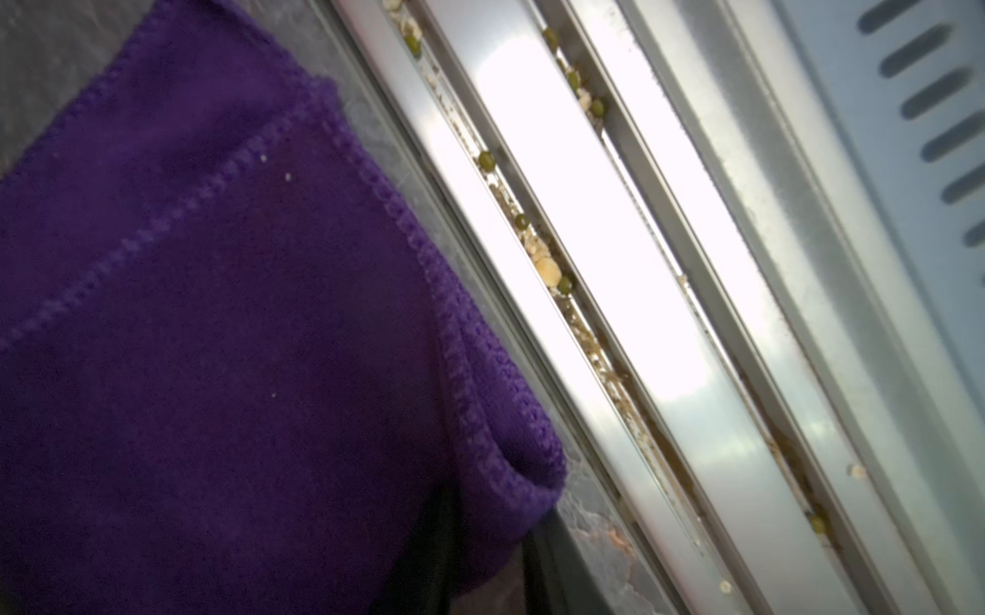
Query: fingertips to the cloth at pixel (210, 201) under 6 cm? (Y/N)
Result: N
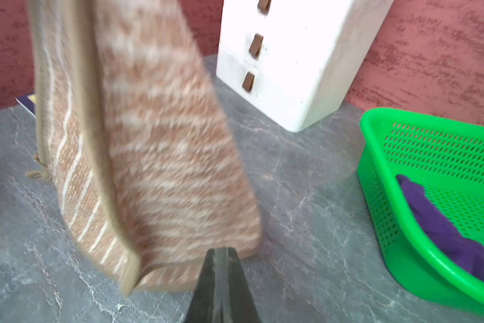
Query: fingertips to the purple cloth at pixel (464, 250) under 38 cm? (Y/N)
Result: Y
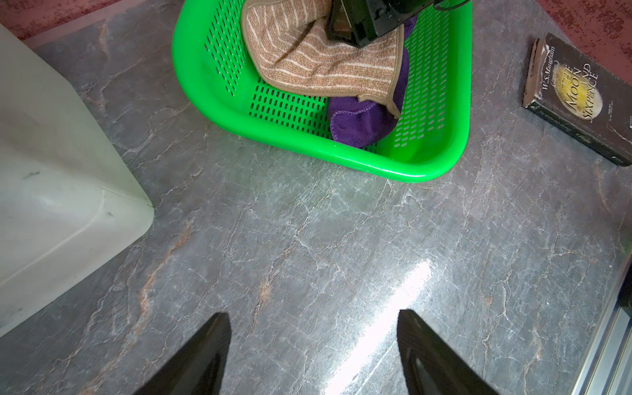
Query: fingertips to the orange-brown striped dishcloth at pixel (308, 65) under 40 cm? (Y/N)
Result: Y
